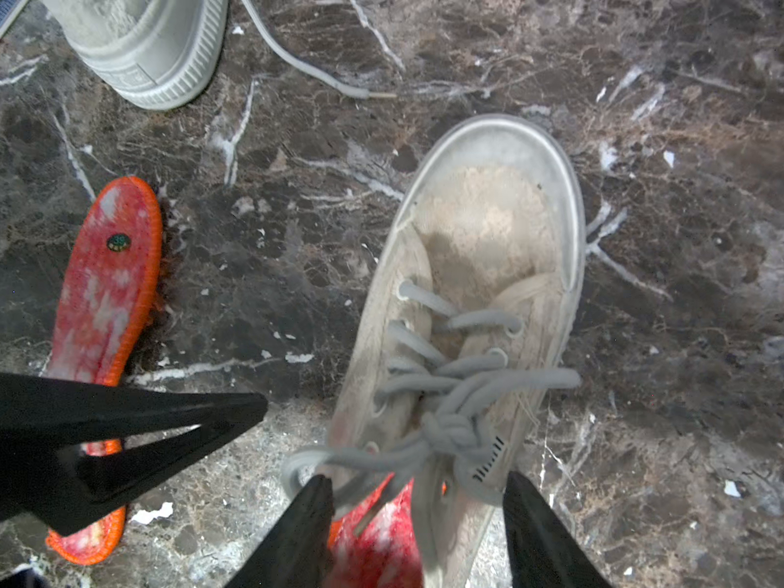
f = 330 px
Input: A gripper sweeps horizontally across the image from the right edge to the left edge. Which does it pass first, the insole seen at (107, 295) or the shoe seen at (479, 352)?
Output: The shoe.
Input: If the shoe started tipping sideways toward the insole, which side of the shoe, right or left as the camera sees it, would need a brace?
Output: Left.
Input: If the shoe and the insole were lined up directly in front of the lens without changing how far each is from it, which would be at least partly hidden, the shoe or the insole?
Output: The insole.
